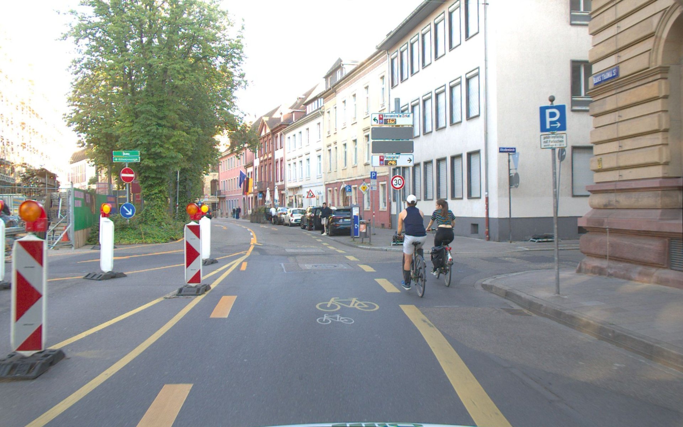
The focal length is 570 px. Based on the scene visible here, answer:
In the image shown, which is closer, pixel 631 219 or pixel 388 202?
pixel 631 219

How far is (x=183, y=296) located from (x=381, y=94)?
31.4 m

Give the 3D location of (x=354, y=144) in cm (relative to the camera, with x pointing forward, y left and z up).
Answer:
(4573, -57, 499)

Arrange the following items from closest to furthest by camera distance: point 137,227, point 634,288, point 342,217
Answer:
point 634,288, point 137,227, point 342,217

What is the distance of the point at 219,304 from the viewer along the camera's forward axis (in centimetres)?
933

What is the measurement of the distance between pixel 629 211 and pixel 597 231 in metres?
1.18

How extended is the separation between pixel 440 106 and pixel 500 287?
2041 cm

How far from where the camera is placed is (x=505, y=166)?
2384 cm

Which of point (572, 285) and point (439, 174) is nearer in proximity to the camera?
point (572, 285)

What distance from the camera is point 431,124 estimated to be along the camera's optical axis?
31.1 meters

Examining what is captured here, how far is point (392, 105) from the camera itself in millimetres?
37016

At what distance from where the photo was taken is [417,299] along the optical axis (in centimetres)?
991

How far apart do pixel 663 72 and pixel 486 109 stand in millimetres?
14930

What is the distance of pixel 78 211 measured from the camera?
20.4 metres

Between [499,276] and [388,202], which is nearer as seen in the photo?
[499,276]

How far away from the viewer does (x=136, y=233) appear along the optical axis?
23.3 m

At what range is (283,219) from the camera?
171 ft

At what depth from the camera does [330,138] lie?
2069 inches

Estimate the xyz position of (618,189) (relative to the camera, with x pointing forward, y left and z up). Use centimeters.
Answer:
(1102, -521, 38)

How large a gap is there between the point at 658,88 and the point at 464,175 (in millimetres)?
17055

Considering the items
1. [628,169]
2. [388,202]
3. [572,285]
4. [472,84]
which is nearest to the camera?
[572,285]

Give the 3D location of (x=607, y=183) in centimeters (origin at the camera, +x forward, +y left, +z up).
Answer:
(1146, -520, 51)

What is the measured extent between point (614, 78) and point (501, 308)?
522 centimetres
